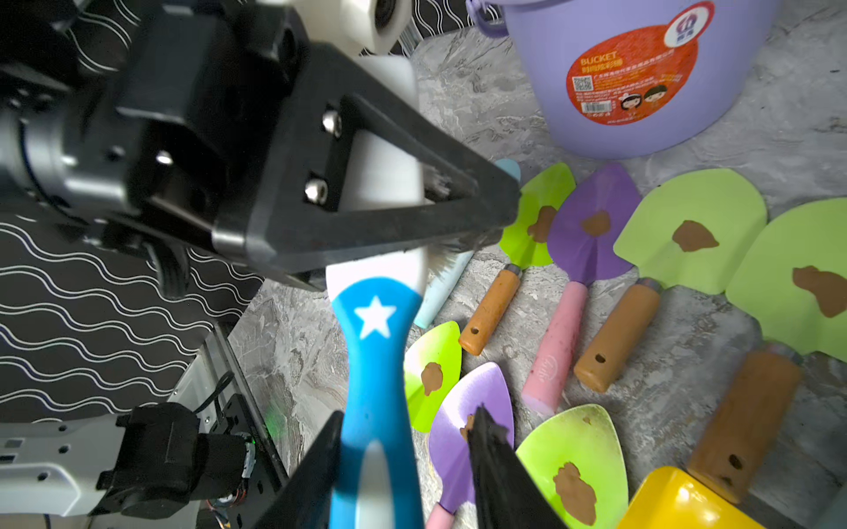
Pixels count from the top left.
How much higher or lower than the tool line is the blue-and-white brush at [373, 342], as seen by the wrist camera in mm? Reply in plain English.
Looks like 30 mm up.
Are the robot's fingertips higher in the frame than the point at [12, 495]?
Yes.
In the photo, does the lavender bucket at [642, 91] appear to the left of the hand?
no
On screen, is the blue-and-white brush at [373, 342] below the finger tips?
No.
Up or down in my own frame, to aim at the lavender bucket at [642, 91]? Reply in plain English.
Up, in the camera frame.
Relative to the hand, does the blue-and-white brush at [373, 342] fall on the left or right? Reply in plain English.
Pretty sure it's left.
